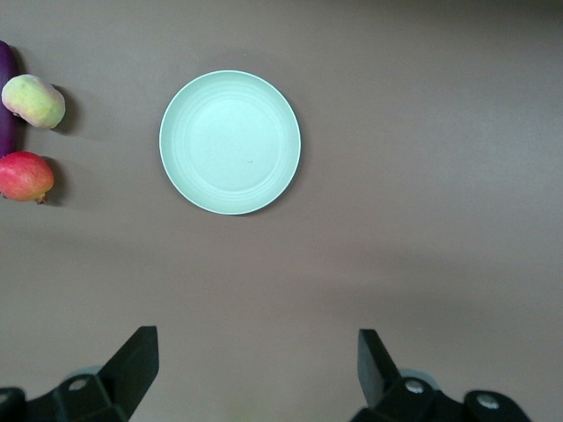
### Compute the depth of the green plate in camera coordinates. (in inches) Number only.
22.1

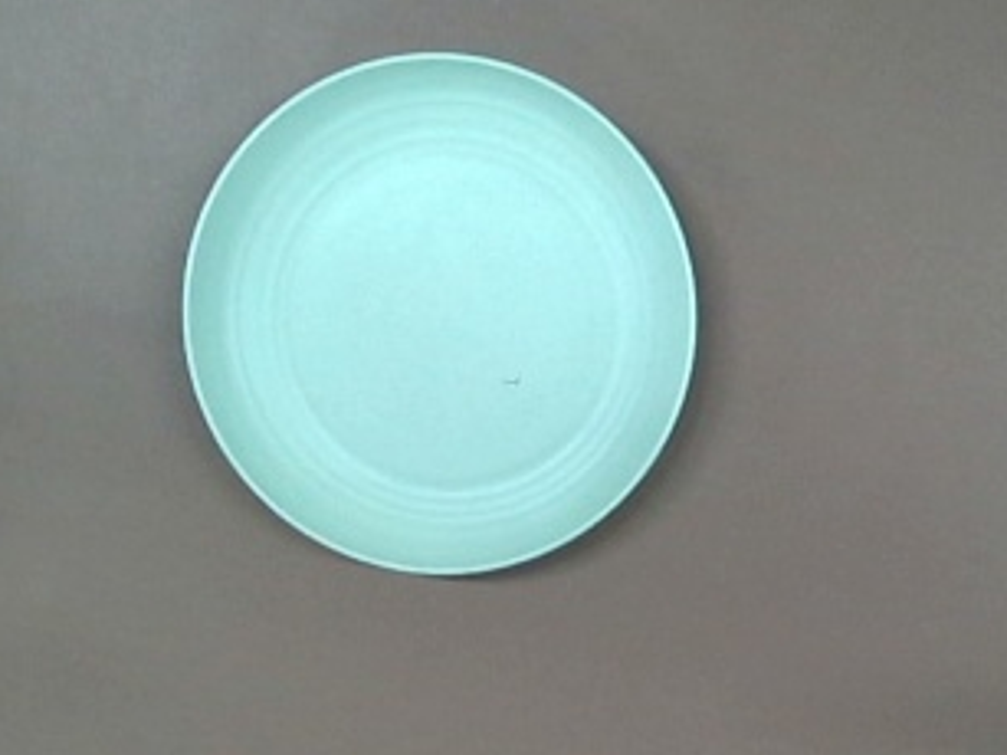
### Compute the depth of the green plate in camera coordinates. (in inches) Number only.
22.6

